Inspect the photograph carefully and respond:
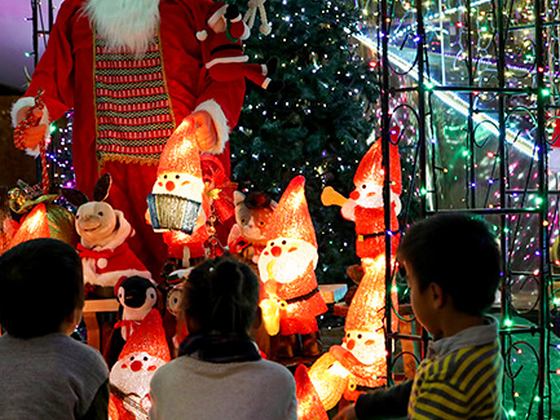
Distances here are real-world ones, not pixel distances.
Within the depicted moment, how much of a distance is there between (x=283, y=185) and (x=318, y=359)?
3.09 meters

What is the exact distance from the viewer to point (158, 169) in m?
3.78

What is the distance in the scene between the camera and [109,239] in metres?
3.67

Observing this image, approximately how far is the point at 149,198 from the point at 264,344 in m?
0.73

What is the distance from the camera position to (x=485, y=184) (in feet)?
28.9

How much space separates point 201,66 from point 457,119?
4.88m

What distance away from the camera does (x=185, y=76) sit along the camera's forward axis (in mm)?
4180

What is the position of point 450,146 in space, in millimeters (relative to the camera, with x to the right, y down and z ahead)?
(1569, -585, 8575)

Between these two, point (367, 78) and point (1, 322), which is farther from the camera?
point (367, 78)

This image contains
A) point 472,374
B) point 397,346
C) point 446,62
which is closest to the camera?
point 472,374

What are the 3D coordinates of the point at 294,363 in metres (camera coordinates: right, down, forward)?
(0.05, 0.60, 3.66)

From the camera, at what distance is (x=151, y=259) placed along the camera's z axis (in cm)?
413

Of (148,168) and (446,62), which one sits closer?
(148,168)

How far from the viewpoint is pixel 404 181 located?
7.54 m

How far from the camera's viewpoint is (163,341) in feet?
11.2

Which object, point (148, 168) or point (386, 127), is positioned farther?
point (148, 168)

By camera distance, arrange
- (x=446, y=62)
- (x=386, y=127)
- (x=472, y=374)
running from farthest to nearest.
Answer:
(x=446, y=62), (x=386, y=127), (x=472, y=374)

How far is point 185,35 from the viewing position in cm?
421

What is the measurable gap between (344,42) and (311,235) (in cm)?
360

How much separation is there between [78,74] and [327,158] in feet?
9.65

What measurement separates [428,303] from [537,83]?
1764mm

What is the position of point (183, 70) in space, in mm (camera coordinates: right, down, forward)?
(-443, -639, 4182)

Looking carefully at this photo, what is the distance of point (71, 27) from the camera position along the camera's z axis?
4.24m
